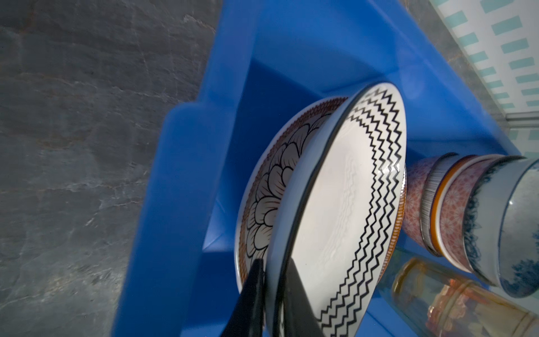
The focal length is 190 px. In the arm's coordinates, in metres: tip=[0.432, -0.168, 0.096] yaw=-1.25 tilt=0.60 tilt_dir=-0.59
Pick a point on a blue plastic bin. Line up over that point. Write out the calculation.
Blue plastic bin: at (311, 32)
Spot straight below the gripper: (227, 216)
Offset right in the picture: about 0.028 m
Offset up in the picture: about 0.114 m
Picture right, in the arm's axes = (cos(yaw), sin(yaw)) = (cos(-1.25), sin(-1.25)) = (0.315, -0.949)
Picture up, in the arm's axes = (-sin(yaw), cos(yaw)) = (0.949, 0.315)
Move = offset right * picture right + offset up * picture up = 0.028 * (0.315, -0.949) + 0.114 * (0.949, 0.315) = (0.117, 0.009) m
New position = tip + move = (0.432, -0.168) + (0.117, 0.009) = (0.549, -0.159) m
Length of the move = sqrt(0.117^2 + 0.009^2) = 0.117 m
Lined up before the move (within 0.02 m)? 0.117 >= 0.02, so no
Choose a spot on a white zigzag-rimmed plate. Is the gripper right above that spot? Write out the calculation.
White zigzag-rimmed plate: at (335, 219)
Spot straight below the gripper: (227, 216)
Offset right in the picture: about 0.087 m
Offset up in the picture: about -0.006 m
Picture right, in the arm's axes = (cos(yaw), sin(yaw)) = (cos(-1.25), sin(-1.25)) = (0.315, -0.949)
Picture up, in the arm's axes = (-sin(yaw), cos(yaw)) = (0.949, 0.315)
Move = offset right * picture right + offset up * picture up = 0.087 * (0.315, -0.949) + (-0.006) * (0.949, 0.315) = (0.022, -0.084) m
New position = tip + move = (0.432, -0.168) + (0.022, -0.084) = (0.454, -0.252) m
Length of the move = sqrt(0.022^2 + (-0.084)^2) = 0.087 m
Lined up (within 0.02 m)? 0.087 >= 0.02, so no
